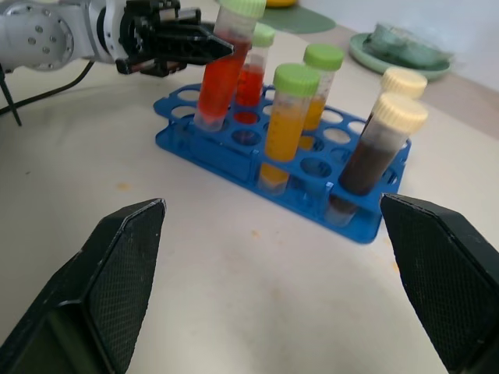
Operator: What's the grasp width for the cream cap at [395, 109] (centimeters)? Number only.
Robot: 3.3
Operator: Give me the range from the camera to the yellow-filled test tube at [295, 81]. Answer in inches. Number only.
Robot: 8.6
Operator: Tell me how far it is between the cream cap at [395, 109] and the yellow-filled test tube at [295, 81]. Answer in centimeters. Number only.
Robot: 7.0
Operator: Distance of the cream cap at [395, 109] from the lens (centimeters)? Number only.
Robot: 20.2
